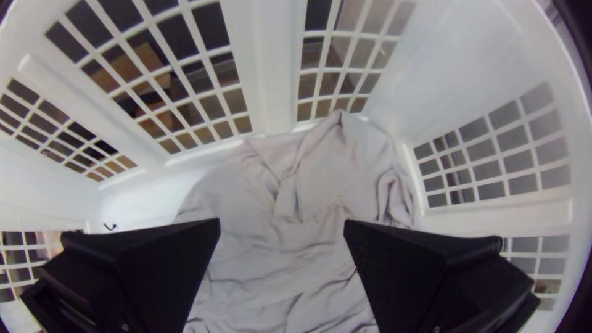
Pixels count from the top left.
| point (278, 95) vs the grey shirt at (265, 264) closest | Point (278, 95) |
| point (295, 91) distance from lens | 18.2 centimeters |
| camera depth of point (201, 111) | 17.2 centimeters |
